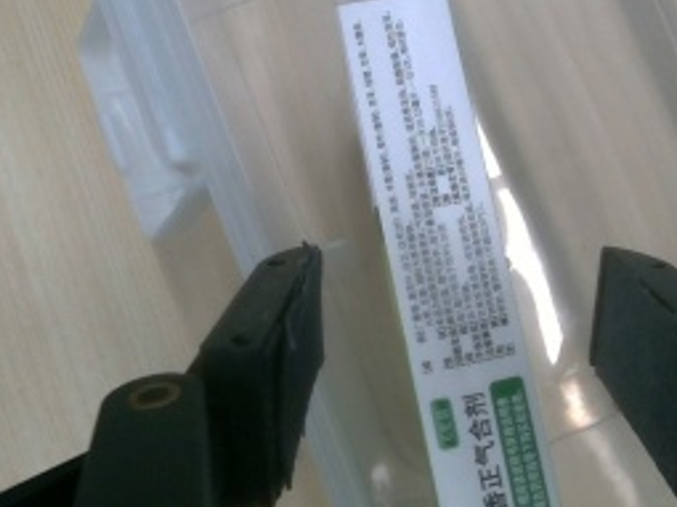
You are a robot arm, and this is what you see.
d_depth(point (22, 465), point (436, 386))	104 mm
nearer the camera, point (123, 290) or the carton at (447, 261)	the carton at (447, 261)
which farther point (38, 256) or point (489, 237)	point (38, 256)
point (582, 110) distance from viewpoint	228 mm
point (136, 142) z-depth	180 mm
d(point (136, 142), the carton at (447, 261))	104 mm
